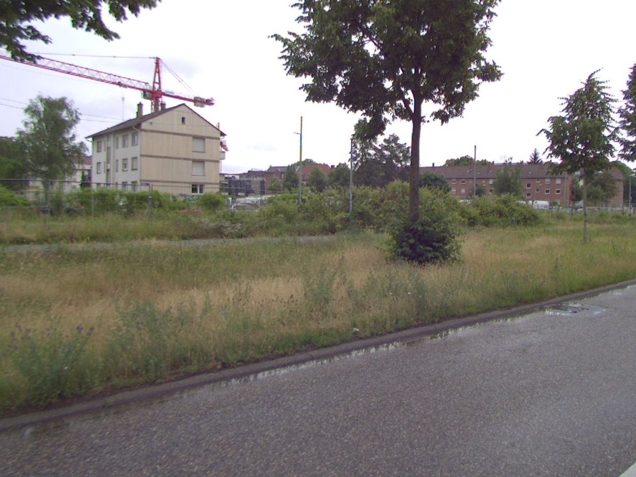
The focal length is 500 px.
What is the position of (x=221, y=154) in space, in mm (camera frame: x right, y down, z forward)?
(-12220, -10300, 64106)

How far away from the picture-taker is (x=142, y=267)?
35.9 feet

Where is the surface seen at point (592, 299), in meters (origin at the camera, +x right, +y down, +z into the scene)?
(4.74, 1.00, 8.50)

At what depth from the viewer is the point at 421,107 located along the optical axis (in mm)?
12692

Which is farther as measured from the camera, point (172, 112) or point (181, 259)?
point (172, 112)

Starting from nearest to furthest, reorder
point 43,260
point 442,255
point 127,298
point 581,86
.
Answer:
point 127,298
point 43,260
point 442,255
point 581,86

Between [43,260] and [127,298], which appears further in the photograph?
[43,260]

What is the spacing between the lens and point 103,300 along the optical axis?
26.9ft

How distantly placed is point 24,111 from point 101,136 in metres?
15.0

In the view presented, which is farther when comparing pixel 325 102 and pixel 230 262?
pixel 325 102

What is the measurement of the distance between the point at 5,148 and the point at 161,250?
49.1 meters

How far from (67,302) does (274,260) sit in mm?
4970

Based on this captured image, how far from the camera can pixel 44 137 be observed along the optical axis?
168ft

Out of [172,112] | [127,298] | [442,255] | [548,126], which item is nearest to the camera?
[127,298]

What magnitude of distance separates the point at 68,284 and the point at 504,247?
13735 mm

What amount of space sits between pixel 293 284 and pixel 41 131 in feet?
173

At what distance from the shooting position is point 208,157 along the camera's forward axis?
62.7 metres

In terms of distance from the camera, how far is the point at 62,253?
11.5m

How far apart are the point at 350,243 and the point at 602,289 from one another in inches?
288

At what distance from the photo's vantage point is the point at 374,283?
8.34 meters

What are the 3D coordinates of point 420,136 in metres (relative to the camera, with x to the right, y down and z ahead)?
(2.69, -2.56, 12.84)

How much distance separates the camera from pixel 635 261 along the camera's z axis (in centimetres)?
1253

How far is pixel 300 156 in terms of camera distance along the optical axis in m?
44.8
